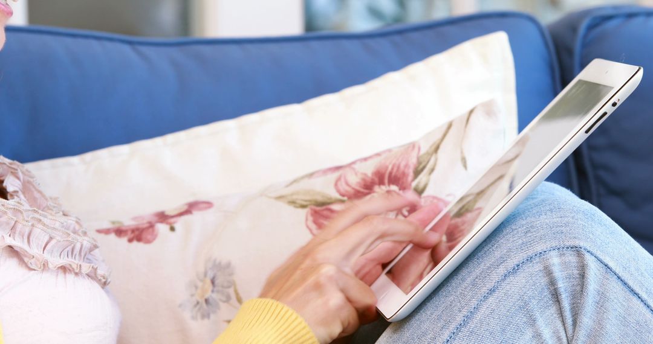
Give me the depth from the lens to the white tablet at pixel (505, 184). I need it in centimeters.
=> 65.6
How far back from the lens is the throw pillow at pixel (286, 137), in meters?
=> 0.858
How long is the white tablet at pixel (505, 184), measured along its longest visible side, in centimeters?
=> 22.5
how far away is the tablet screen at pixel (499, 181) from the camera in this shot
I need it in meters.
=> 0.674
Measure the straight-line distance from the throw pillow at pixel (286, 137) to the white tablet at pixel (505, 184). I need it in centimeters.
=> 25.5
